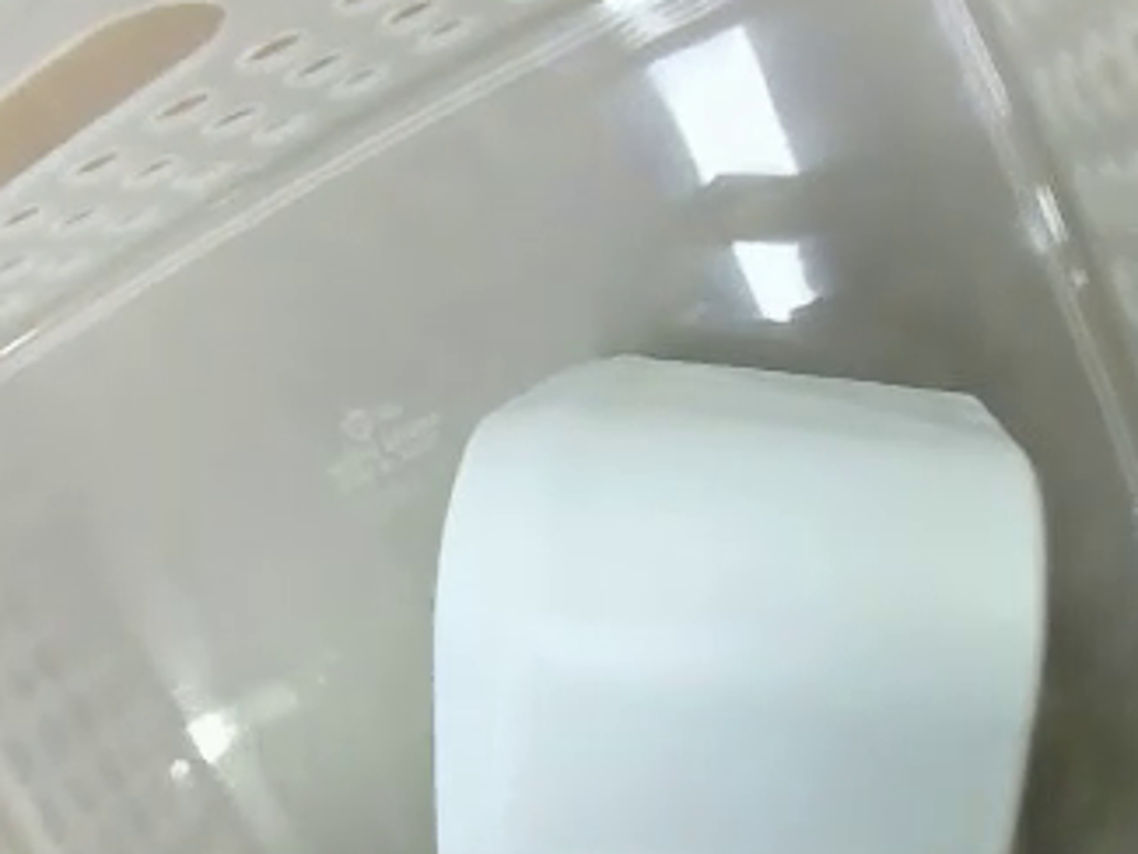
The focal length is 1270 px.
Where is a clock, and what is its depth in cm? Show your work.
Pixel: (744, 684)
Edges: (439, 850), (1010, 850)
Span in the image = 1010 - 439 = 571 px
Physical span ≈ 4.4 cm
Depth = focal length * physical span / span in the image = 1270 * 4.4 / 571 = 9.8 cm
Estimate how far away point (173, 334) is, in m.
0.17
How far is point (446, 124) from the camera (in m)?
0.16
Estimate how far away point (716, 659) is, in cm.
9.0
